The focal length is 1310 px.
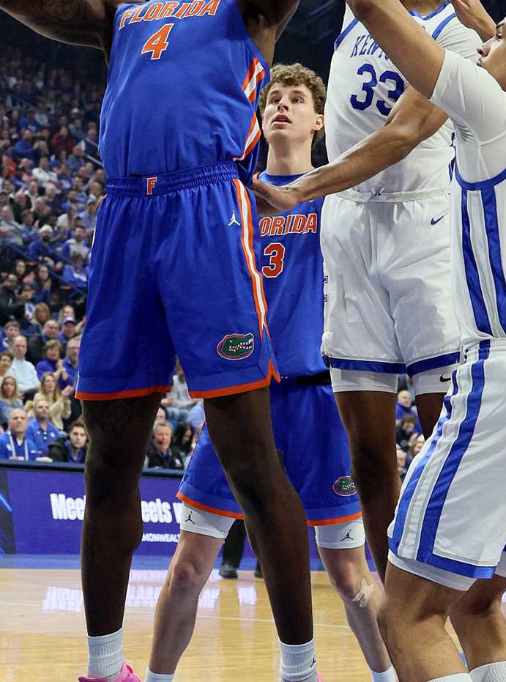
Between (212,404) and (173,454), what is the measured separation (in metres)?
11.6

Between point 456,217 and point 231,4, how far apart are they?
1095 millimetres

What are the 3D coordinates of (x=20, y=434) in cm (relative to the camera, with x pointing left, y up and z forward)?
(237, -95, 1324)

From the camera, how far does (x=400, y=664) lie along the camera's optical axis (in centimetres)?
319

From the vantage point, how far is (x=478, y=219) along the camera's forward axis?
3.25 m

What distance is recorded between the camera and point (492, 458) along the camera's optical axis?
3.12 m

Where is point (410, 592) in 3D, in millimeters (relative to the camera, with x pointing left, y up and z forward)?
(-376, -603, 3205)

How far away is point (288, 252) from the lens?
17.0 feet

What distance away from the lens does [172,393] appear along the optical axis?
17.3m

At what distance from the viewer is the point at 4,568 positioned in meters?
10.9

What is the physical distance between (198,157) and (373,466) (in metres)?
1.40

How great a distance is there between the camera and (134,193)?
152 inches

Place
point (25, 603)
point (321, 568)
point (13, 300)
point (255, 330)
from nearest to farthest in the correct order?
point (255, 330) < point (25, 603) < point (321, 568) < point (13, 300)

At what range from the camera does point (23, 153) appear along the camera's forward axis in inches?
896

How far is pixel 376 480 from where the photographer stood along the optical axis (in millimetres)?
4646

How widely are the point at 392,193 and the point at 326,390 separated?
860 millimetres

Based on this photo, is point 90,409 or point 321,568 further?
point 321,568

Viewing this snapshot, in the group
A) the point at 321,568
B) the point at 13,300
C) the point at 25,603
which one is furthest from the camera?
the point at 13,300

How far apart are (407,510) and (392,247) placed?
1.61m

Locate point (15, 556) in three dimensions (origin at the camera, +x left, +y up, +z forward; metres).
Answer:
(2.21, -1.99, 12.12)

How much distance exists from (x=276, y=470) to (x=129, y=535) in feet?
1.61

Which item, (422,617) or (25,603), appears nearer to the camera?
(422,617)
